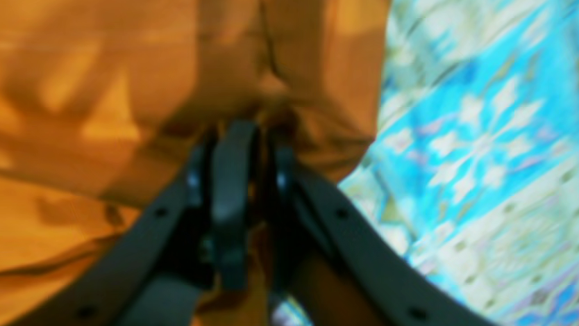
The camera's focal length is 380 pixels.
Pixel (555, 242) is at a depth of twenty-six centimetres.
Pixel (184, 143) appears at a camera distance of fourteen centimetres.
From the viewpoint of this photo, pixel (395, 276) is seven centimetres away.
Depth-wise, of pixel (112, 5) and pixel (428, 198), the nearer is pixel (112, 5).
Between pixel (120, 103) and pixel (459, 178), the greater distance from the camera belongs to pixel (459, 178).
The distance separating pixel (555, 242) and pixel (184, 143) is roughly twenty-five centimetres.
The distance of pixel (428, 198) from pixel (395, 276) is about sixteen centimetres.
